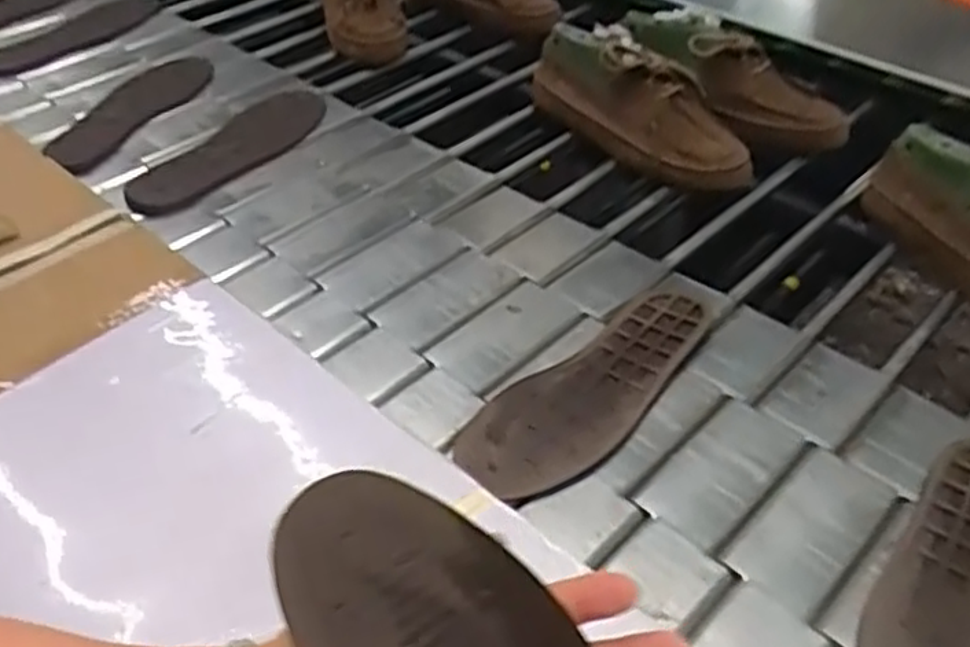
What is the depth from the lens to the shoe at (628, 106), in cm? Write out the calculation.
Edge pixels: (544, 41), (751, 182)
Actual size across the line of sight ≈ 25.0 cm
Size in pixels = √((751 - 544)² + (182 - 41)²) = 250 px
Focal length ≈ 840 px
Distance = focal length × actual size / size in pixels = 840 × 25.0 / 250 = 84.0 cm
